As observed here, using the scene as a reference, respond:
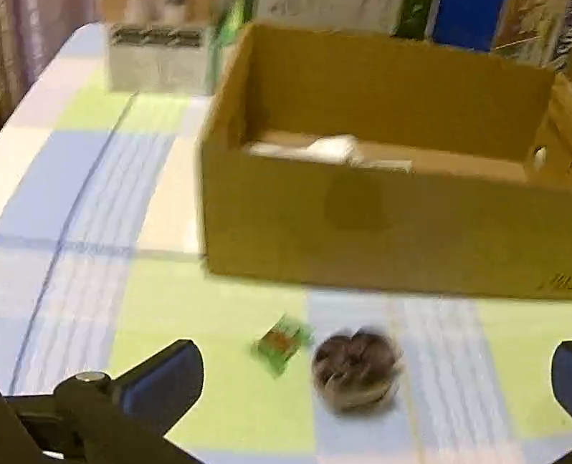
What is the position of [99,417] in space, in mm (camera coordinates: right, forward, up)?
(-33, 85, -32)

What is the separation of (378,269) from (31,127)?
0.429 m

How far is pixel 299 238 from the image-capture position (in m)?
0.402

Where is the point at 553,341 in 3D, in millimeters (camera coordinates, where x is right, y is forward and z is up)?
(225, 408, -96)

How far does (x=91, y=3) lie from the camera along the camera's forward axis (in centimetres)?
150.5

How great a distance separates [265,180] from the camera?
0.365 m

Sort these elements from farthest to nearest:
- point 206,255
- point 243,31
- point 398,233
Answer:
1. point 243,31
2. point 206,255
3. point 398,233

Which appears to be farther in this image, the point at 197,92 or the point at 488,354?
the point at 197,92

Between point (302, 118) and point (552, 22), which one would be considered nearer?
point (302, 118)

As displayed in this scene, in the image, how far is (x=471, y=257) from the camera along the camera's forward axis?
405mm

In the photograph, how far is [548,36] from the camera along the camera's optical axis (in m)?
0.642

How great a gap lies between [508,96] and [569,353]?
1.559ft

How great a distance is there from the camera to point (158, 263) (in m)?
0.448

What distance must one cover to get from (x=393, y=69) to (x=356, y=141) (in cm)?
9.7

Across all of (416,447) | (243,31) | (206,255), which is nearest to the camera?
(416,447)

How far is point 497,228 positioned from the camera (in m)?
0.380

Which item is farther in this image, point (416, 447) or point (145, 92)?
point (145, 92)

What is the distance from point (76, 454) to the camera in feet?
0.289

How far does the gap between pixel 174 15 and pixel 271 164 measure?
306mm

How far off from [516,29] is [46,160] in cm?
56.5

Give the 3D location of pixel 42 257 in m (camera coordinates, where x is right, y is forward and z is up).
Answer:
(-0.217, 0.440, -0.023)

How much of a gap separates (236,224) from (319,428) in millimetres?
158

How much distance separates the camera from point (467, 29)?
57.6 cm
